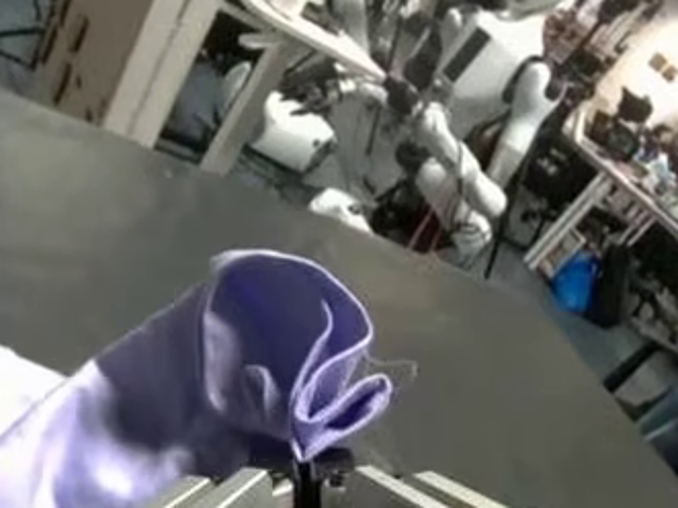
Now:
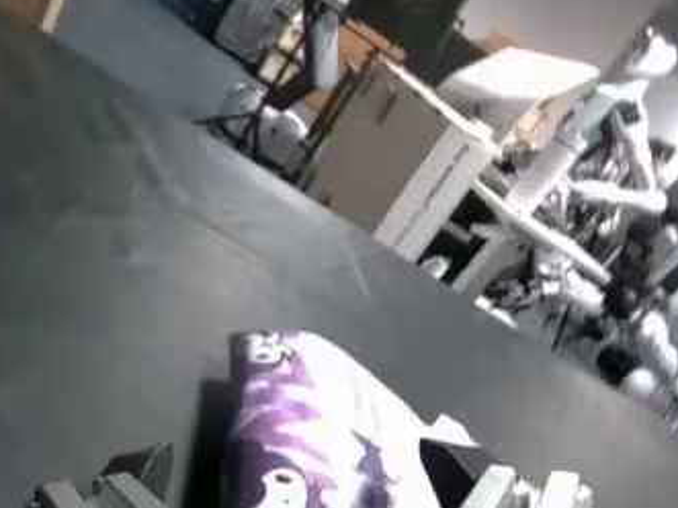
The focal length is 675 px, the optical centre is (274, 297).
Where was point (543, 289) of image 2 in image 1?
[341, 88]
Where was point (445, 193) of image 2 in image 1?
[197, 6]
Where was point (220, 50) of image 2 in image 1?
out of view
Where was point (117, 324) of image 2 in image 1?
out of view
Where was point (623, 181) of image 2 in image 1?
out of view
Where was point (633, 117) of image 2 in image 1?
out of view
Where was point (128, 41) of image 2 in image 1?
out of view
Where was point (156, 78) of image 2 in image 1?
out of view
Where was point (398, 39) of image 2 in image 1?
out of view
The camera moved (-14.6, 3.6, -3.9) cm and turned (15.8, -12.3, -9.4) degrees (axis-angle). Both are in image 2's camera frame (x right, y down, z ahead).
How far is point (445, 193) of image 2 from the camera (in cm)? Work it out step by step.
Same point in image 1: (197, 6)
Lens distortion: small
With the camera's turn undone = (197, 6) rotated by (-15.8, 12.3, 9.4) degrees = (374, 210)
Parallax in x = 374 - 445 = -71 px
Pixels from centre = 374 - 274 = 100 px
Depth = (focal length · move right - pixels from centre · move ahead) / parallax = (675 · (-14.6) - 100 · (-3.9)) / (-71) = (-9855 - (-390)) / (-71) = -9465 / (-71) = 133.3 cm
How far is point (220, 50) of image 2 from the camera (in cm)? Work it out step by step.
Same point in image 1: out of view, so can't triangulate
Depth by eye ≈ 591.0 cm
